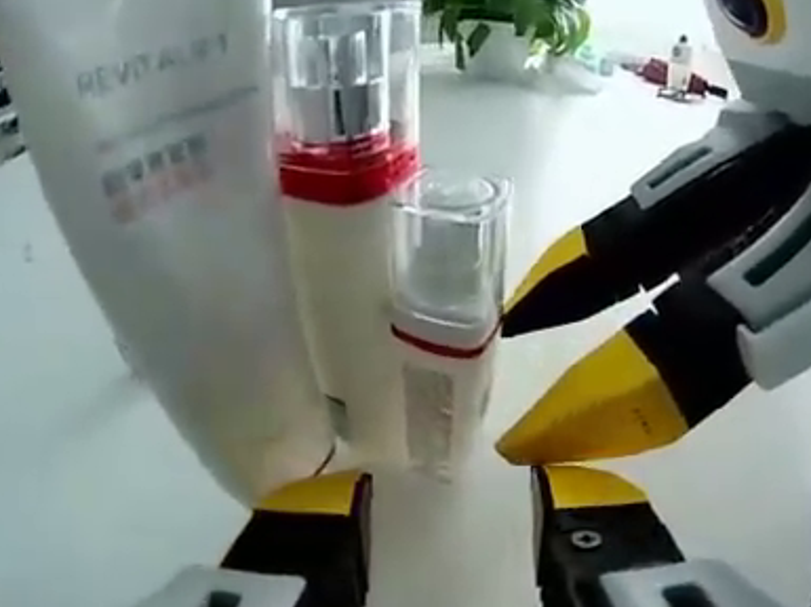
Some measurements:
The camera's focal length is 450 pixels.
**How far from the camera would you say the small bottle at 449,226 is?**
It's roughly 4.2 in from the lens.

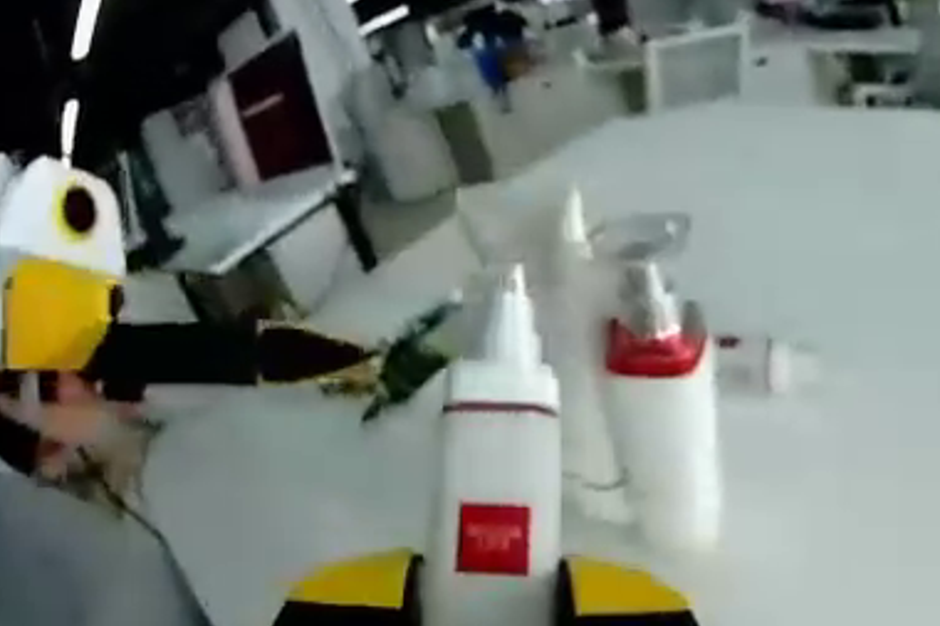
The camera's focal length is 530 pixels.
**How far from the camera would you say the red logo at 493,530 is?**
It's roughly 4.0 in from the lens.

